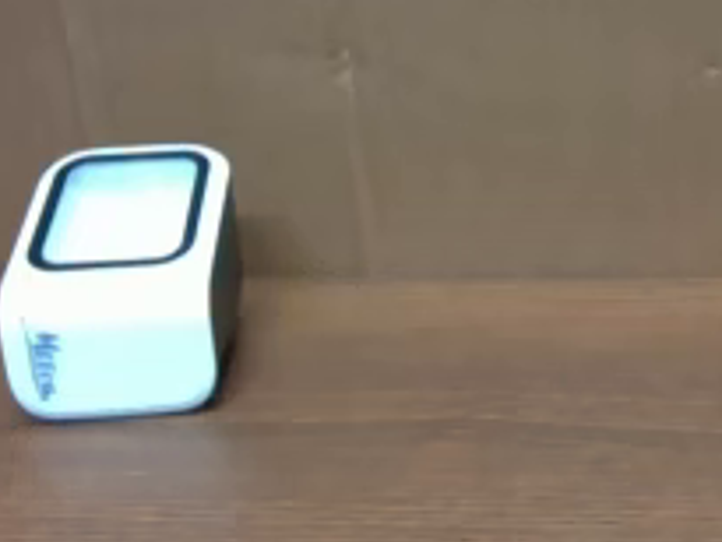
**Is it more than 91 cm from the camera to point x=142, y=8? Write 1 for yes and 0 for no.**
0

**From this vantage point, how far off is point x=86, y=325, in cm? No need to be exact.**
I'd say 53 cm.

**How far off is point x=473, y=399 from point x=170, y=336, in cm? No need to be exact.**
Roughly 13 cm.

